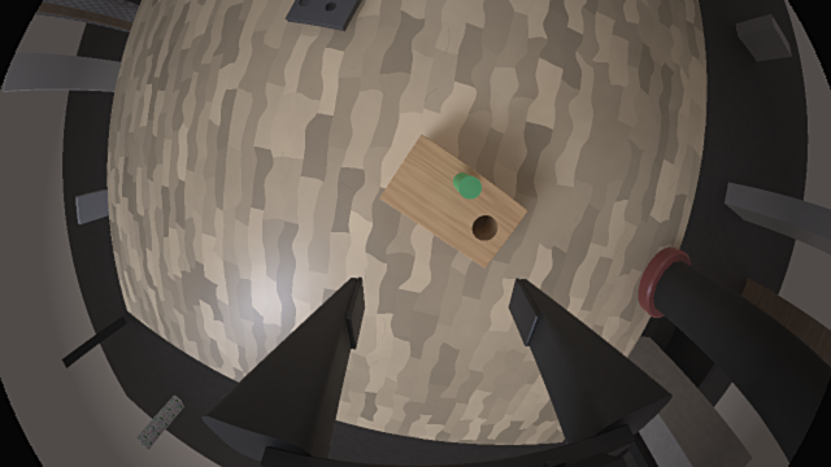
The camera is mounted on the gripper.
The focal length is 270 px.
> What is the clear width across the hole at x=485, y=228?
0.8 inches
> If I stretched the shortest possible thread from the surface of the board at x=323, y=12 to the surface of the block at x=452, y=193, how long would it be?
5.2 inches
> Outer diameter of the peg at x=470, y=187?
0.5 inches
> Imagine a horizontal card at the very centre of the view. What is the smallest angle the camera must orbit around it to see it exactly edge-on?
74°
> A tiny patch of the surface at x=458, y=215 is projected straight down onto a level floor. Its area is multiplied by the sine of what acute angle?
90°
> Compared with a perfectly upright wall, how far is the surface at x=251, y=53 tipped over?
90°
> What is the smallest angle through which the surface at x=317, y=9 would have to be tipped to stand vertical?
90°
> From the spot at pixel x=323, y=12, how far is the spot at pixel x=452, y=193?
8.3 inches
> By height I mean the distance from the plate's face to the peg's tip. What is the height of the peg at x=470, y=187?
1.8 inches
